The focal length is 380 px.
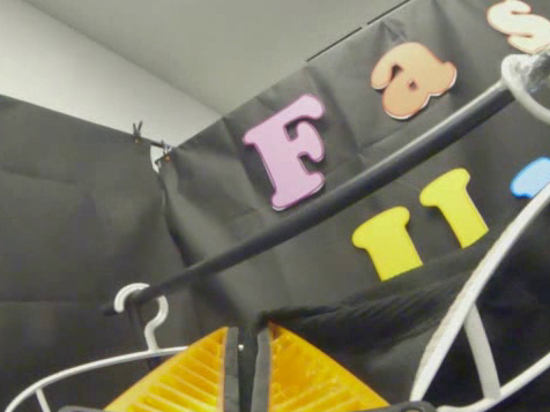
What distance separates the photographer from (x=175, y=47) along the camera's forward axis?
6.769ft

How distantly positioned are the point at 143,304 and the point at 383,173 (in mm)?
308

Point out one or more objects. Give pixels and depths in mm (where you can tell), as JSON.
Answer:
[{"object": "garment", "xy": [544, 297]}, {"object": "dark rail", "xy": [430, 147], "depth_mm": 245}, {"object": "bare hanger", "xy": [83, 376]}]

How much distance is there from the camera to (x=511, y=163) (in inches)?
30.32

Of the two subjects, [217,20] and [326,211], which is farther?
[217,20]

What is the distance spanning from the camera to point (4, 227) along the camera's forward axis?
28.33 inches

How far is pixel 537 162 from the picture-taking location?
28.81 inches

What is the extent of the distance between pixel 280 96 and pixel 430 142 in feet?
3.120

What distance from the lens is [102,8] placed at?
1621mm

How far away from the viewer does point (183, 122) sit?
6.822ft

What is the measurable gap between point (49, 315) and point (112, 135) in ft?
2.543

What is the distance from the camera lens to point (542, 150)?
730 millimetres

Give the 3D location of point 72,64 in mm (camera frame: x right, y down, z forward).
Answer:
(-980, -742, 1461)

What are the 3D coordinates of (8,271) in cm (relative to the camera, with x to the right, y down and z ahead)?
(-59.4, 20.7, 68.1)

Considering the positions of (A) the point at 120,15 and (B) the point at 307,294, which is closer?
(B) the point at 307,294

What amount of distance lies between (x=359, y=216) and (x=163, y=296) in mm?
657

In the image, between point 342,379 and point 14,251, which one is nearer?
point 342,379

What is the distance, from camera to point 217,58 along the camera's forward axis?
2243mm
